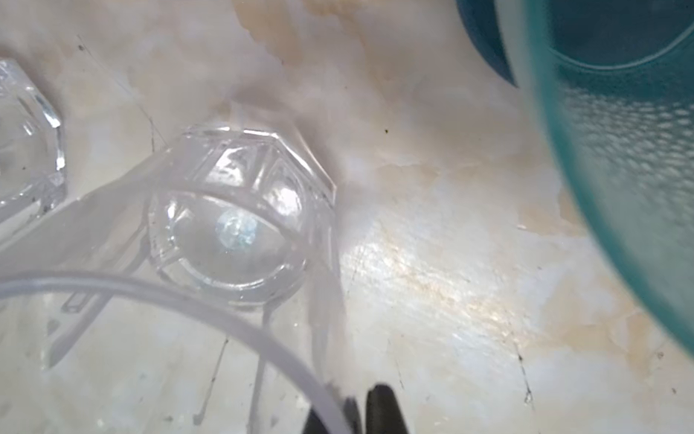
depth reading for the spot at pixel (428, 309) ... 0.17 m
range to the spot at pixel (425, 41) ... 0.14 m
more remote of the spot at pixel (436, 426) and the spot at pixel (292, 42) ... the spot at pixel (436, 426)
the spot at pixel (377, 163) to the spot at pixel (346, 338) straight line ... 0.06 m
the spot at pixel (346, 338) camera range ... 0.18 m
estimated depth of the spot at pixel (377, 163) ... 0.16 m
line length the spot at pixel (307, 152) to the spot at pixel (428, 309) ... 0.06 m
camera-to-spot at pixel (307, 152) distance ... 0.16 m
